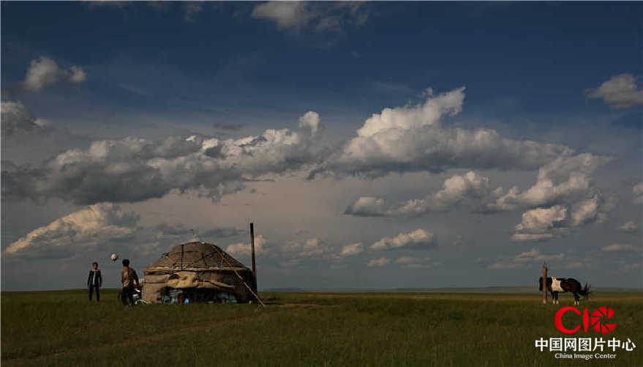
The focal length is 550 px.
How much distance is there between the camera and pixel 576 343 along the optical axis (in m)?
18.5

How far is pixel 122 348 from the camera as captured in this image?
18.3m

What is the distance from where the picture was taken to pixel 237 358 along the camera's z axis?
15.3m

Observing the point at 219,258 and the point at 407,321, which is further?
the point at 219,258

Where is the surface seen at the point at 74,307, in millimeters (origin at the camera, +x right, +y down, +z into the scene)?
(-13369, 6704, 30016)

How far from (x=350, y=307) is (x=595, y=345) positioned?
16447mm

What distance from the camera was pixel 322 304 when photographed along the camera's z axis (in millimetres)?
36812

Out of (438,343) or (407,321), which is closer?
(438,343)

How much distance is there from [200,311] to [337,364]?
53.2ft

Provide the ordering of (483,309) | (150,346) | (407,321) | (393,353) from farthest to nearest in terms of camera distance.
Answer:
(483,309)
(407,321)
(150,346)
(393,353)

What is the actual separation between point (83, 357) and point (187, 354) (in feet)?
10.0

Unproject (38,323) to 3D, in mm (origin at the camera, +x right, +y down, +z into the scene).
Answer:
(-12659, 6248, 24750)

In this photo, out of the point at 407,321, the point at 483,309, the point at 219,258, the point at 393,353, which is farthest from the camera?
the point at 219,258

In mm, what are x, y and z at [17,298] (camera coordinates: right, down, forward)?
(-27663, 10440, 50312)

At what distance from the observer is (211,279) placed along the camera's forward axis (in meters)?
36.5

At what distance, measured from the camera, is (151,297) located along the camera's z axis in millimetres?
37031

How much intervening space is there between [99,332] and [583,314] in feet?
72.9

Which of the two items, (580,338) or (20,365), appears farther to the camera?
(580,338)

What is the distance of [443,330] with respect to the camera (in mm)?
22000

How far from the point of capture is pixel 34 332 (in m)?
22.4

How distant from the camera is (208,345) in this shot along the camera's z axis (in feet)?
60.2

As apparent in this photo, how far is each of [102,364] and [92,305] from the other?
18009 mm

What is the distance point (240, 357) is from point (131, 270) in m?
18.5
